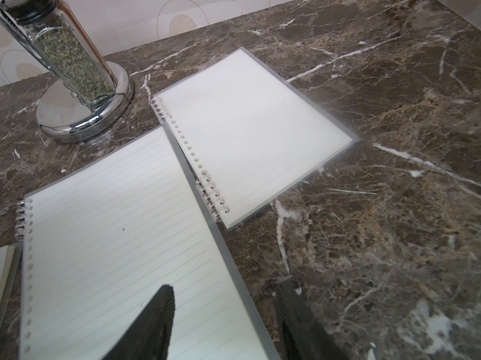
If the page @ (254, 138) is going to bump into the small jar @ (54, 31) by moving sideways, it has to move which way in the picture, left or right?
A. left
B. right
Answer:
A
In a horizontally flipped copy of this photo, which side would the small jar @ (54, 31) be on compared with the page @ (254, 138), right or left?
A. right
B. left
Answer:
A
